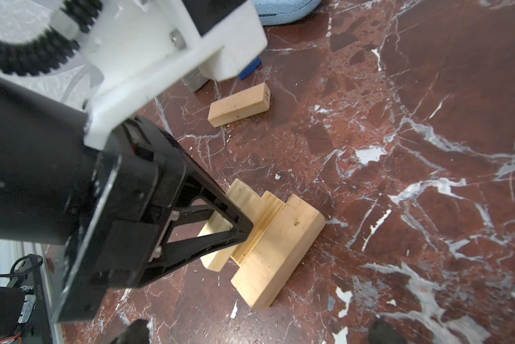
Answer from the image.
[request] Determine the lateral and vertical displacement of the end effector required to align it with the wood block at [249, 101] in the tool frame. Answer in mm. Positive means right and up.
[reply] [-4, 54]
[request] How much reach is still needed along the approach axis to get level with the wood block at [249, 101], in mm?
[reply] 212
